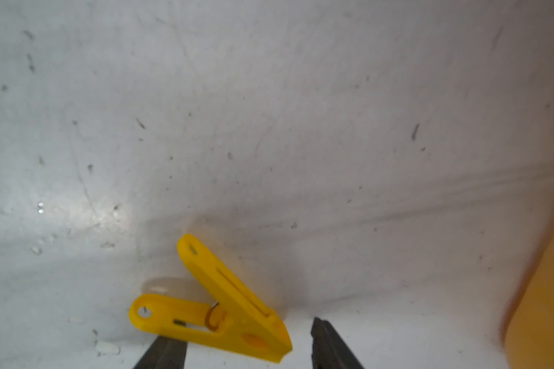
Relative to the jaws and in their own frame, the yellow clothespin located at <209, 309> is 1.5 centimeters left, 1.4 centimeters up and 0.1 centimeters back.
